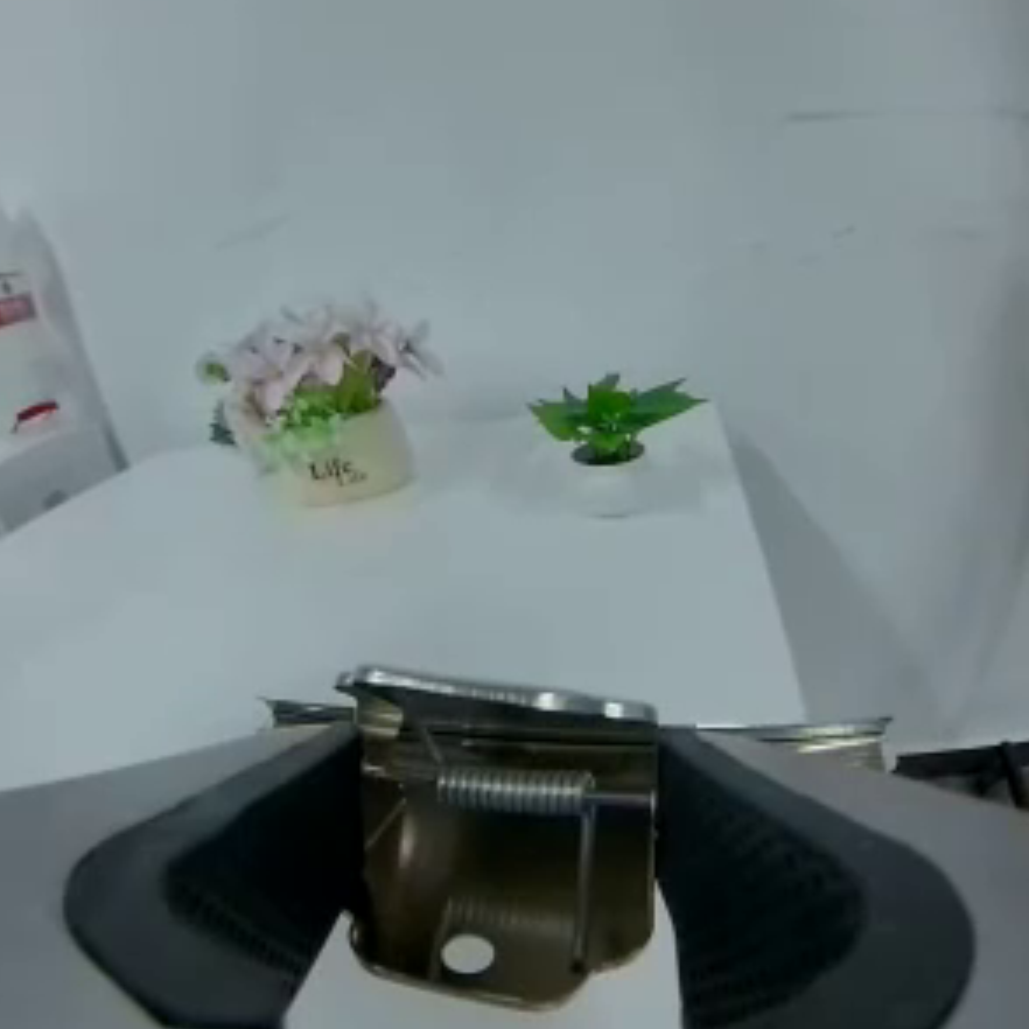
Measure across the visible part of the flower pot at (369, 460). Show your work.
Actual size ≈ 13.2 cm
Opposite edges: (281, 490), (407, 439)
Size in the image = √((407 − 281)² + (490 − 439)²) = 136 px
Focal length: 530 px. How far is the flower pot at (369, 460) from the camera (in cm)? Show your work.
Depth = focal length × actual size / size in the image = 530 × 13.2 / 136 = 51.4 cm
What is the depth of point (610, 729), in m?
0.10
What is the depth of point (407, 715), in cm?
9.8
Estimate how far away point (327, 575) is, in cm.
36.4
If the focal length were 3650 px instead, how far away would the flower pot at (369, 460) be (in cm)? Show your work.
Depth = focal length × actual size / size in the image = 3650 × 13.2 / 136 = 354.3 cm
